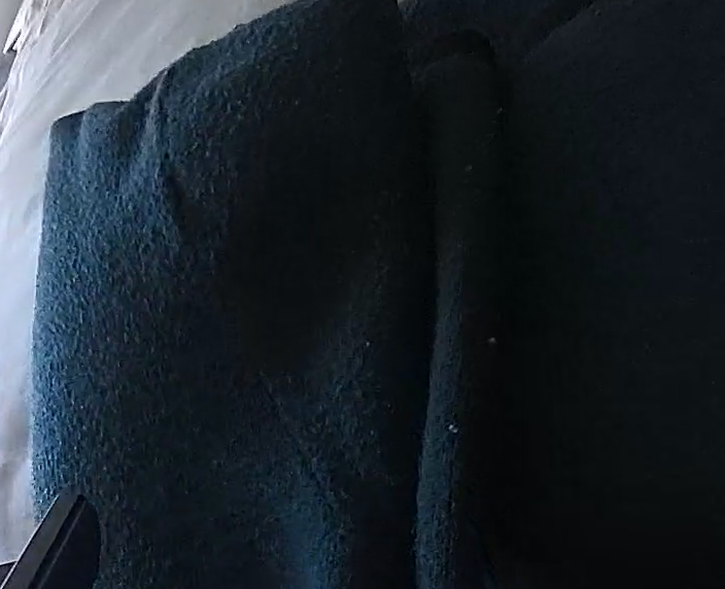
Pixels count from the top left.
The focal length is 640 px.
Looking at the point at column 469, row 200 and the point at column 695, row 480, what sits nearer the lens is the point at column 695, row 480.
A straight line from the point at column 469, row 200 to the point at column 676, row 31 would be 2.8 in long.
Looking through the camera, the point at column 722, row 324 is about 4.4 in away.
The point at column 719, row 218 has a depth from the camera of 4.7 in.
